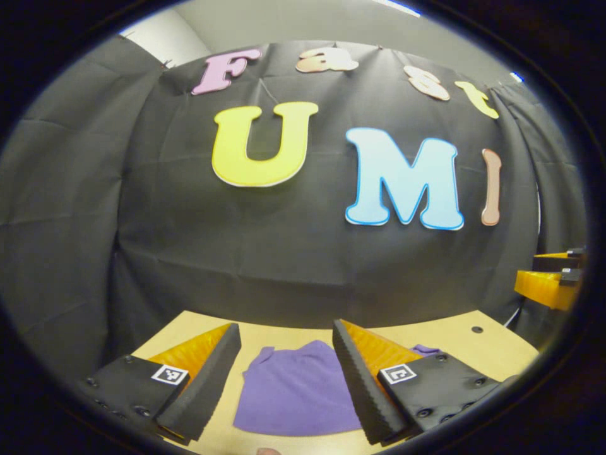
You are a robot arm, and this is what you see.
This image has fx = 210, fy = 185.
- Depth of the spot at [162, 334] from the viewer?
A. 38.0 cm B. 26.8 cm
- A. 38.0 cm
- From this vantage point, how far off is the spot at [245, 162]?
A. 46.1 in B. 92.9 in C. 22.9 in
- C. 22.9 in
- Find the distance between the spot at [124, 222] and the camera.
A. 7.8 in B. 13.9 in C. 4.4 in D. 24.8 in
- D. 24.8 in
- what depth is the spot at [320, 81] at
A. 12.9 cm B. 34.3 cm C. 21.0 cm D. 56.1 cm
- D. 56.1 cm
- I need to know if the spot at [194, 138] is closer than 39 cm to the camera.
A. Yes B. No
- B. No
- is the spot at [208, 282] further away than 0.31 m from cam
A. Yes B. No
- A. Yes
